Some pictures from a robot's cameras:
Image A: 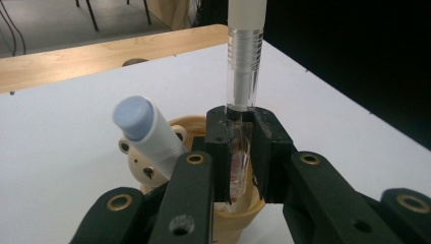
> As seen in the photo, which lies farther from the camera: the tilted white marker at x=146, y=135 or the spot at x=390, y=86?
The spot at x=390, y=86.
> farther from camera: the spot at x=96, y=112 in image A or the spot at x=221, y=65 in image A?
the spot at x=221, y=65 in image A
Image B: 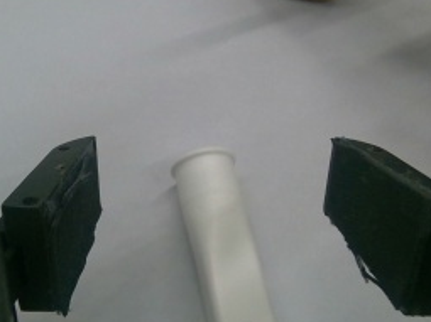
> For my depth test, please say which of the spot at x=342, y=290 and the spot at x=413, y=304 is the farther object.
The spot at x=342, y=290 is the more distant one.
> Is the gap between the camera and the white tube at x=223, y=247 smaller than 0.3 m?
Yes.
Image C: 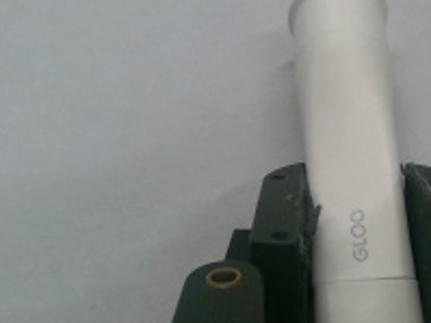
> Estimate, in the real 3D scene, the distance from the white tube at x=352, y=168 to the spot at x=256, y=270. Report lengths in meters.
Looks like 0.03 m.
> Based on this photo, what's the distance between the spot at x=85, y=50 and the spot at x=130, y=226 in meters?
Roughly 0.06 m.
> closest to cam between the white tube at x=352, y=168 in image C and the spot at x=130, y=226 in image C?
It looks like the white tube at x=352, y=168 in image C is nearer.
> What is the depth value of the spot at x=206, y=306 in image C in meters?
Somewhere near 0.06 m.
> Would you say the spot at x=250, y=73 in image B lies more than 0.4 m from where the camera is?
No.
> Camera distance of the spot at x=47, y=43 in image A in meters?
That's 1.39 m.
